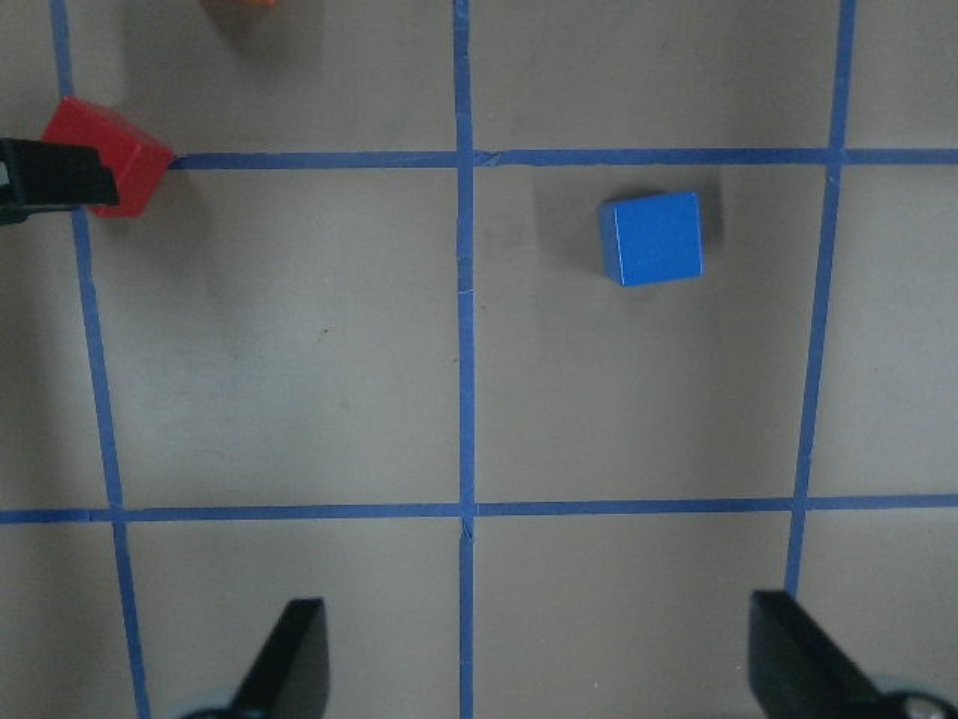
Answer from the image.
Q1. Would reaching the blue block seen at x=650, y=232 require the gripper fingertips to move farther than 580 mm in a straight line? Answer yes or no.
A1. no

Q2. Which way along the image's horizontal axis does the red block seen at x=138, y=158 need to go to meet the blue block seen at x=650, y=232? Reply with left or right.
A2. right

